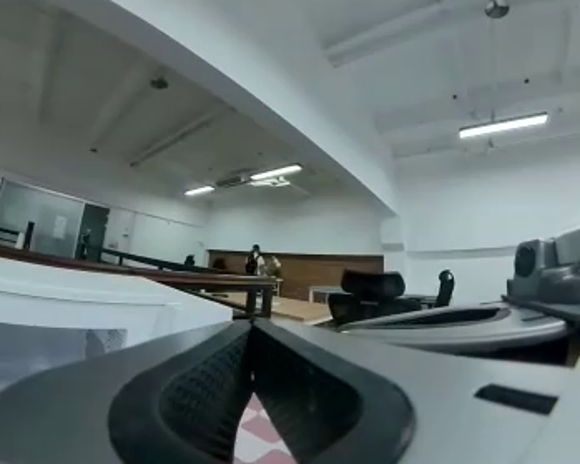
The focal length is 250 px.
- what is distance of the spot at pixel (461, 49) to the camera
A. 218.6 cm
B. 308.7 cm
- A
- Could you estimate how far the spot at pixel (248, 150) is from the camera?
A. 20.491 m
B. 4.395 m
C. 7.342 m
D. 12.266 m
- B
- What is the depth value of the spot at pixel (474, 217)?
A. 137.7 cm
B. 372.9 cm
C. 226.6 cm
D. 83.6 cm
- B
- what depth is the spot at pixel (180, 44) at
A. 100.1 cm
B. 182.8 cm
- A
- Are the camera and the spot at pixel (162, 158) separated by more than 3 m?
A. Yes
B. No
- A
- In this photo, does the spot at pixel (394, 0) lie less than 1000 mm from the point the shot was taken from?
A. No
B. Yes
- A
